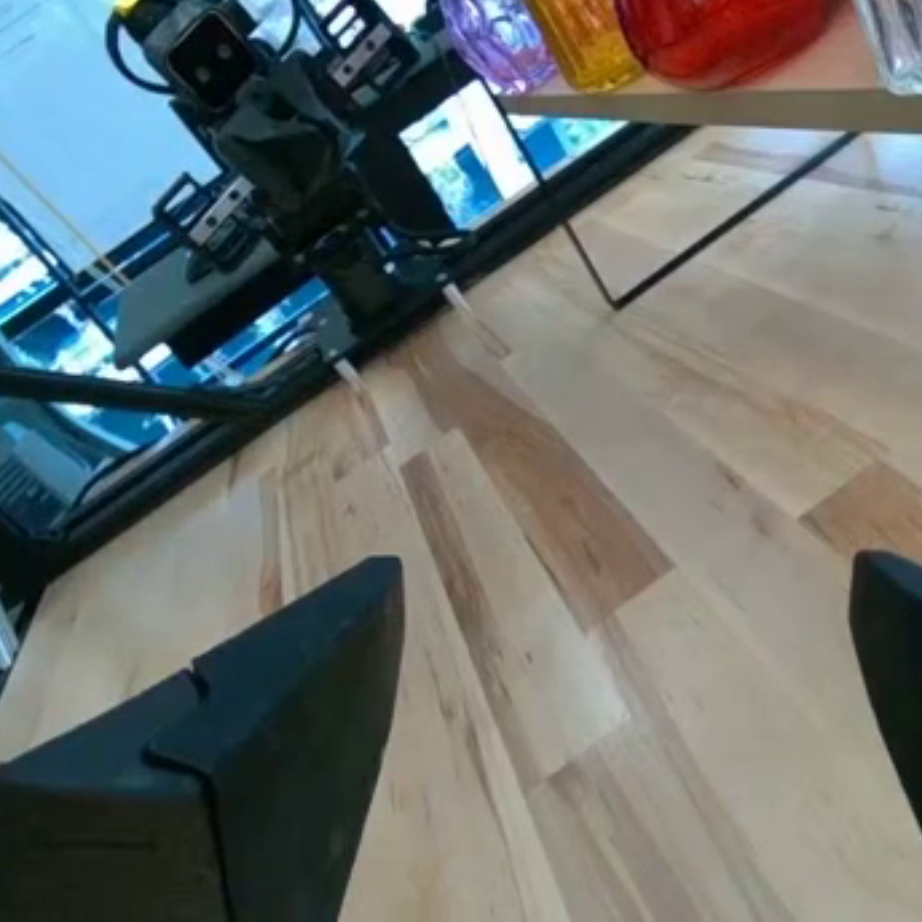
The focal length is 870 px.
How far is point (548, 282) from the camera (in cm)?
64.4
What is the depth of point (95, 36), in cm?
281.5
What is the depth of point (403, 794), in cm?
31.4
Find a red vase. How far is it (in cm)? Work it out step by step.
Pixel: (722, 14)
Opposite edges: (620, 22), (824, 22)
Size in the image = 824 − 620 = 204 px
Physical size ≈ 5.9 cm
Depth = focal length × physical size / size in the image = 870 × 5.9 / 204 = 25.2 cm
